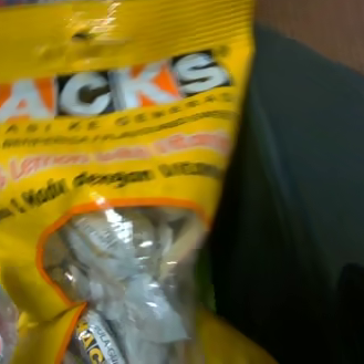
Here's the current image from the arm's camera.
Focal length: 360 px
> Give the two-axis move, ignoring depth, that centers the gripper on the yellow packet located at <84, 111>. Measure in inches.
0.8 inches left, 1.7 inches up
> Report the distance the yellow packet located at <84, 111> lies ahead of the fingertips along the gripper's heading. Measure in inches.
1.0 inches
